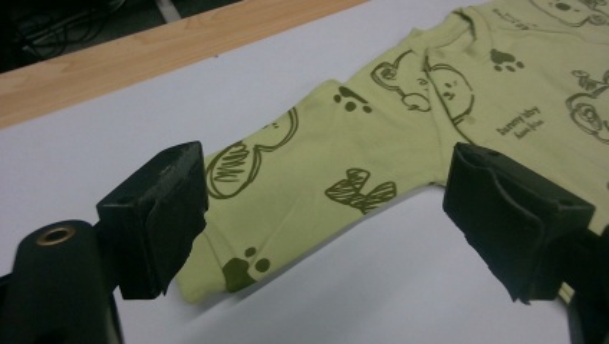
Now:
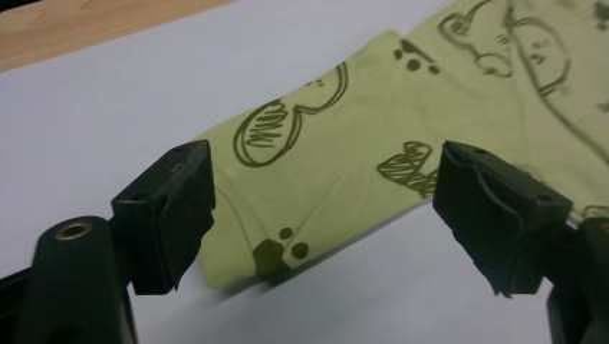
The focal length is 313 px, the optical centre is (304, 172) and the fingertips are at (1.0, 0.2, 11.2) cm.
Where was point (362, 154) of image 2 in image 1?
[312, 181]
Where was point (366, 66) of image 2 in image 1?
[313, 109]
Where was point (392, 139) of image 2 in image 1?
[337, 167]
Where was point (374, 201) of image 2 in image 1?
[323, 220]
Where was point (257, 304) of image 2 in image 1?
[229, 315]
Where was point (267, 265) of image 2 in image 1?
[235, 280]
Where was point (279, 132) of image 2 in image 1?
[242, 168]
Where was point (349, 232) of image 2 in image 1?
[304, 247]
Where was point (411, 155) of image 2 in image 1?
[353, 179]
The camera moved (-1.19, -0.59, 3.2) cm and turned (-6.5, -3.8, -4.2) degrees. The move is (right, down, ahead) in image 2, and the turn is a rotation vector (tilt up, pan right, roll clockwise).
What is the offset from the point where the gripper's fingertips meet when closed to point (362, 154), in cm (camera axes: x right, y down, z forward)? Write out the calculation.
In image 1: (312, 181)
Lens distortion: small
With the camera's turn undone = (312, 181) rotated by (6.5, 3.8, 4.2) degrees = (334, 147)
Disparity in x = 334 - 362 = -28 px
Pixels from centre = 334 - 304 = 30 px
Depth = (focal length * move right - pixels from centre * move ahead) / disparity = (313 * (-1.19) - 30 * 3.2) / (-28) = (-372.47 - 96) / (-28) = -468.47 / (-28) = 16.7 cm
Right of the camera = (x - centre x) * depth / focal length = (362 - 304) * 16.7 / 313 = 3.1 cm
Down from the camera = (y - centre y) * depth / focal length = (154 - 172) * 16.7 / 313 = -1.0 cm
Offset = (right, down, depth) - fingertips = (3.1, -1.0, 16.7) - (1.0, 0.2, 11.2) = (2.1, -1.2, 5.5) cm
Would the fingertips close on that exact spot? no
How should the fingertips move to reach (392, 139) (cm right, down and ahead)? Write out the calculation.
In image 1: (337, 167)
Lens distortion: small
With the camera's turn undone = (337, 167) rotated by (6.5, 3.8, 4.2) degrees = (360, 134)
Disparity in x = 360 - 392 = -32 px
Pixels from centre = 360 - 304 = 56 px
Depth = (focal length * move right - pixels from centre * move ahead) / disparity = (313 * (-1.19) - 56 * 3.2) / (-32) = (-372.47 - 179.2) / (-32) = -551.67 / (-32) = 17.2 cm
Right of the camera = (x - centre x) * depth / focal length = (392 - 304) * 17.2 / 313 = 4.8 cm
Down from the camera = (y - centre y) * depth / focal length = (139 - 172) * 17.2 / 313 = -1.8 cm
Offset = (right, down, depth) - fingertips = (4.8, -1.8, 17.2) - (1.0, 0.2, 11.2) = (3.8, -2.0, 6.0) cm
Would the fingertips close on that exact spot? no
